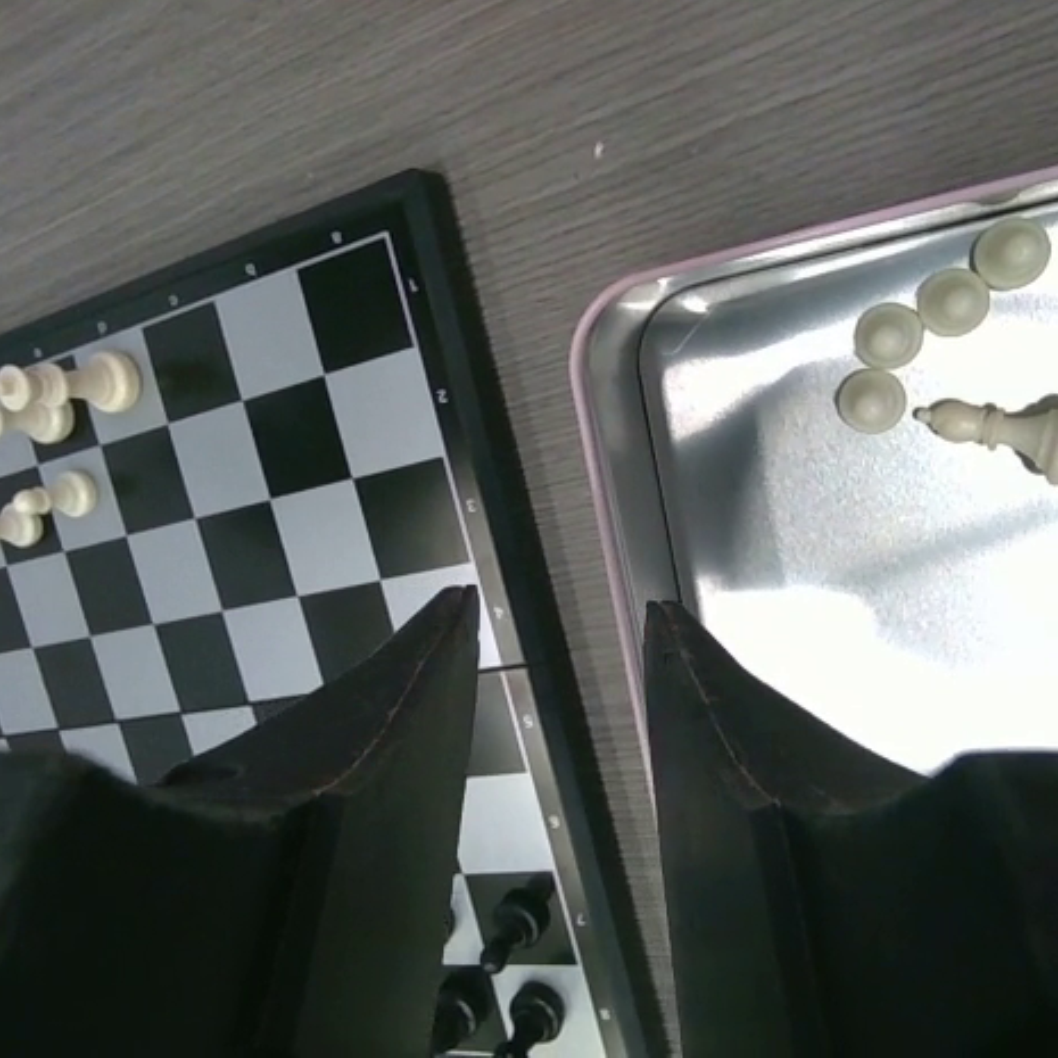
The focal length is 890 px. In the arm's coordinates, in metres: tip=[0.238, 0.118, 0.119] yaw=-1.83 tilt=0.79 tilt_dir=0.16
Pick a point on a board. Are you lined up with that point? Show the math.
Board: at (310, 472)
Spot straight below the gripper: (709, 520)
Error right in the image ≈ -0.119 m
Error up in the image ≈ 0.010 m
Image right, in the arm's axes = (cos(yaw), sin(yaw)) = (cos(-1.83), sin(-1.83)) = (-0.256, -0.967)
Image up, in the arm's axes = (-sin(yaw), cos(yaw)) = (0.967, -0.256)
Move = error right * image right + error up * image up = -0.119 * (-0.256, -0.967) + 0.010 * (0.967, -0.256) = (0.040, 0.113) m
Goal = tip + move = (0.238, 0.118) + (0.040, 0.113) = (0.278, 0.231) m
Length of the move = sqrt(0.040^2 + 0.113^2) = 0.120 m
Lined up (within 0.02 m)? 0.120 >= 0.02, so no
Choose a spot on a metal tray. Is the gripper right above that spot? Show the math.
Metal tray: at (947, 604)
Spot straight below the gripper: (709, 520)
Error right in the image ≈ 0.061 m
Error up in the image ≈ -0.017 m
Image right, in the arm's axes = (cos(yaw), sin(yaw)) = (cos(-1.83), sin(-1.83)) = (-0.256, -0.967)
Image up, in the arm's axes = (-sin(yaw), cos(yaw)) = (0.967, -0.256)
Move = error right * image right + error up * image up = 0.061 * (-0.256, -0.967) + (-0.017) * (0.967, -0.256) = (-0.032, -0.055) m
Goal = tip + move = (0.238, 0.118) + (-0.032, -0.055) = (0.206, 0.063) m
Length of the move = sqrt((-0.032)^2 + (-0.055)^2) = 0.064 m
Lined up (within 0.02 m)? 0.064 >= 0.02, so no
